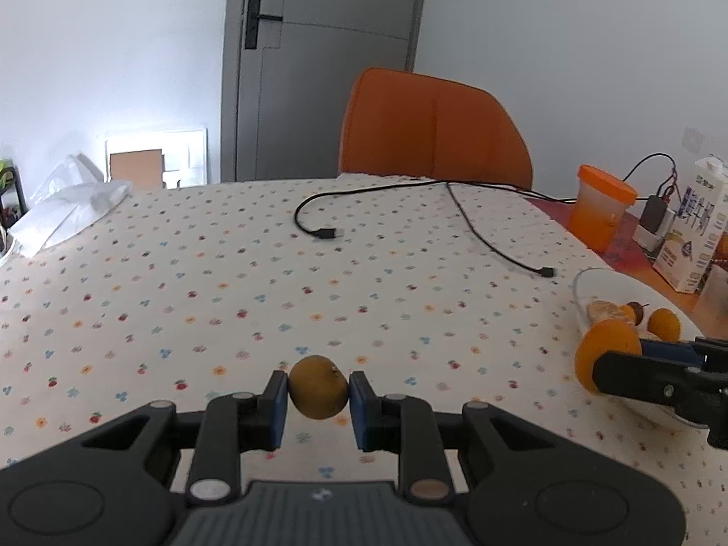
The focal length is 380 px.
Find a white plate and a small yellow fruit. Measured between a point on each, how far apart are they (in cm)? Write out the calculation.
White plate: pixel (592, 283), depth ~ 29.8 cm
Small yellow fruit: pixel (318, 385), depth ~ 14.0 cm
Offset in the image plane ~ 27.0 cm
Depth offset = 29.8 - 14.0 = 15.8 cm
Straight-line distance = sqrt(offset in the image plane**2 + depth offset**2) = sqrt(27.0**2 + 15.8**2) = 31.3 cm
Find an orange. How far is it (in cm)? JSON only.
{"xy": [617, 335], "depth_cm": 13.3}
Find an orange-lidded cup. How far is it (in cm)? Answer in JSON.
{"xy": [603, 196], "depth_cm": 40.7}
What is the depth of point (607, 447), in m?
0.187
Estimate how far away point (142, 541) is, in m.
0.043
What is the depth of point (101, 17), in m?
1.025
